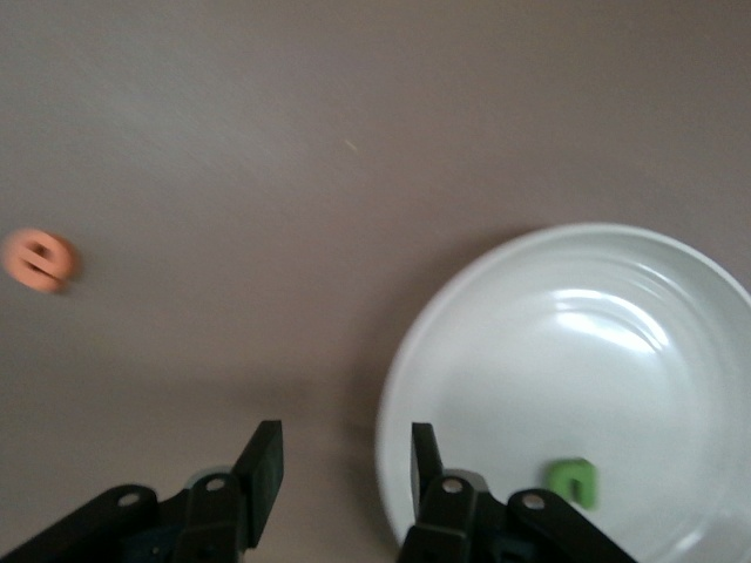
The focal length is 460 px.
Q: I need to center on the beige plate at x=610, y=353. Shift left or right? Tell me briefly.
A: right
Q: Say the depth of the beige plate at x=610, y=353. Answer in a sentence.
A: I'd say 22.4 cm.
